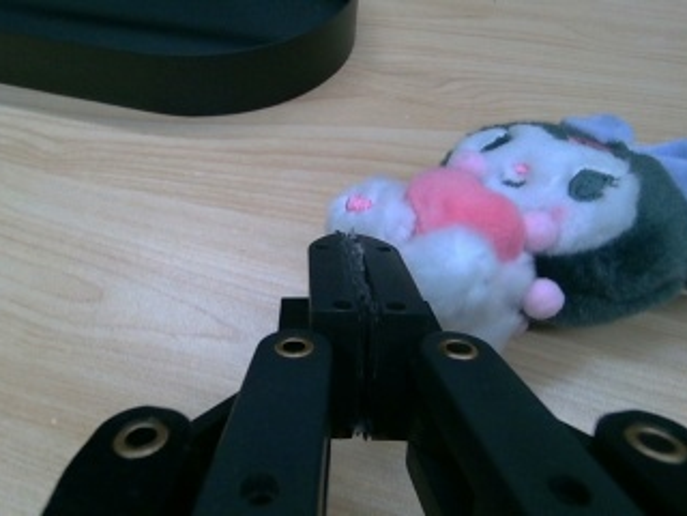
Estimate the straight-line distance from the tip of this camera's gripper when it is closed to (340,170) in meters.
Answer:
0.093

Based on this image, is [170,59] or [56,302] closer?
[56,302]

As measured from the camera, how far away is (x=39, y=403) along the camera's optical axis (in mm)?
131

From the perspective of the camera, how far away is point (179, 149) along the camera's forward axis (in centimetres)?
19.8

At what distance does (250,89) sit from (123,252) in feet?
0.302

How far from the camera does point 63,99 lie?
0.215 meters

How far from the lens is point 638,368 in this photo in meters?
0.150

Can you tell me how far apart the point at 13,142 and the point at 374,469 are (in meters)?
0.202

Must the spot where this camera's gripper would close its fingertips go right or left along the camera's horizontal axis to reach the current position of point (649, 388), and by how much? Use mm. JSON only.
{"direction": "right", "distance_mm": 91}

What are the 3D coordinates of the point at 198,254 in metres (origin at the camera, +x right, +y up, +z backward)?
(-0.053, 0.001, -0.166)

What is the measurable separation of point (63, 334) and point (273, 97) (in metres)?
0.135

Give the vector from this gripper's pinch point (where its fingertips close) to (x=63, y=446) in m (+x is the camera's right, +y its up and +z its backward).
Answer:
(-0.080, -0.047, -0.013)

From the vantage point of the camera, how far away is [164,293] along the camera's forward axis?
15.6 cm

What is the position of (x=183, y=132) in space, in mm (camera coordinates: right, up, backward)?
(-72, 56, -205)

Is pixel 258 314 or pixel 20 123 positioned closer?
pixel 258 314

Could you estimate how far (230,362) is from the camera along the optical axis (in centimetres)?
14.3

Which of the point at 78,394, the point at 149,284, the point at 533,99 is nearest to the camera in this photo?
the point at 78,394

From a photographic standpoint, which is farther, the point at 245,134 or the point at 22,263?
the point at 245,134

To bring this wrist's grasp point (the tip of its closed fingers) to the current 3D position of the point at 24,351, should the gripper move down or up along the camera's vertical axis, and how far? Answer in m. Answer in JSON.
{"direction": "down", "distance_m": 0.023}

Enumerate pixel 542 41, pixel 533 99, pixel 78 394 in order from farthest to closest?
pixel 542 41 > pixel 533 99 > pixel 78 394

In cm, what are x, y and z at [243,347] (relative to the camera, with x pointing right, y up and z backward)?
(-3.2, -2.8, -14.7)

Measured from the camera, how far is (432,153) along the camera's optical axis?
204 mm

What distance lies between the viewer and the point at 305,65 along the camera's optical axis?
0.214 metres

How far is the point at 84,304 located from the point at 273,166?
3.56 inches

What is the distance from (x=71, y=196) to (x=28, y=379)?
7.7 centimetres

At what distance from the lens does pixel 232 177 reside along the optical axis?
190 mm

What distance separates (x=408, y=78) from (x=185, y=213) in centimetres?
13.3
